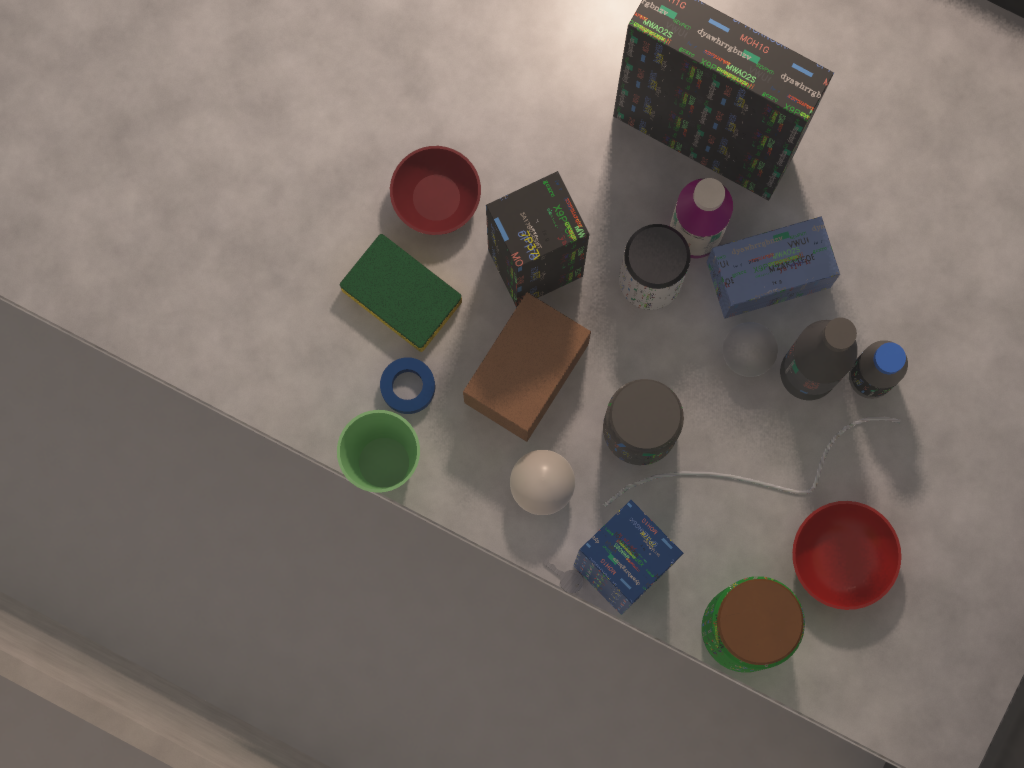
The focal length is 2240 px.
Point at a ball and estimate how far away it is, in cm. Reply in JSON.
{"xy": [542, 482], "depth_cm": 225.2}
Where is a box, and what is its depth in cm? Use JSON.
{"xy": [773, 267], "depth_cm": 228.0}
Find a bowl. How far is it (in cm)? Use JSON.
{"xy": [435, 190], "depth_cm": 236.2}
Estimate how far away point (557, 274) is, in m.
2.272
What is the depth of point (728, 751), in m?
2.921
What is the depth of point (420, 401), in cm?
231.3
